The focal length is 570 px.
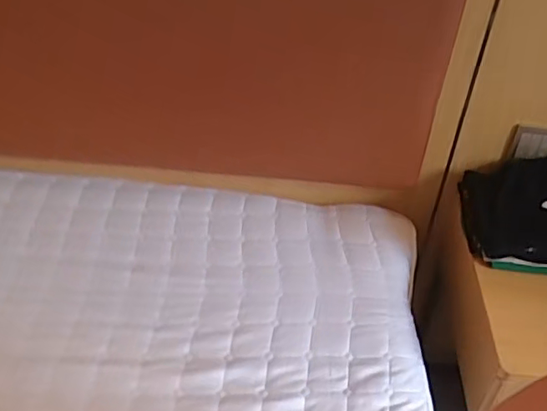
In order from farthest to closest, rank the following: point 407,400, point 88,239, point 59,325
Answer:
point 88,239
point 59,325
point 407,400

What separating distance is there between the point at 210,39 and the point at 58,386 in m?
0.616

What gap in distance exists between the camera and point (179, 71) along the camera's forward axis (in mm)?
1067

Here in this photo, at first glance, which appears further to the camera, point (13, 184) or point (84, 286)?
point (13, 184)

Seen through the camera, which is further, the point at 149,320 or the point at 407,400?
the point at 149,320

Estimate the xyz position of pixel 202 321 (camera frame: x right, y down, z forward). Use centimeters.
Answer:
(-12.4, 20.3, 101.8)

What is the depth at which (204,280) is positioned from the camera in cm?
109.5

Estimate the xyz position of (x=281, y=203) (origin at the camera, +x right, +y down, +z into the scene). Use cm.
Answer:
(1.7, -0.4, 125.9)

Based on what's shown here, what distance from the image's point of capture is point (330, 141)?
114.7cm

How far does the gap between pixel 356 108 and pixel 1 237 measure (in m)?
0.723

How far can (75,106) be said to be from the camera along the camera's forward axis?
1.143 metres

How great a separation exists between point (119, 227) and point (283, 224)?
0.329 m

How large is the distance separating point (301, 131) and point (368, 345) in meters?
0.444

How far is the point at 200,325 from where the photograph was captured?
1012mm

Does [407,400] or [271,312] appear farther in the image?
[271,312]

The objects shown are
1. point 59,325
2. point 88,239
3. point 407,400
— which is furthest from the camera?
point 88,239

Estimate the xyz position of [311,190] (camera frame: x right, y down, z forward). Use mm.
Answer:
(83, -31, 1233)

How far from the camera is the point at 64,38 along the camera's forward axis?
3.379 feet

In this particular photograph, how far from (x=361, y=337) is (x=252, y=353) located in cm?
19.2

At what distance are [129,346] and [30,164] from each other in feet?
1.691

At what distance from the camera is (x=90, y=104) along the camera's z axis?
3.736 ft

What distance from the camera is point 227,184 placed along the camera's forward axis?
1.254 m

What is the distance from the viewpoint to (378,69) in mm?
1037
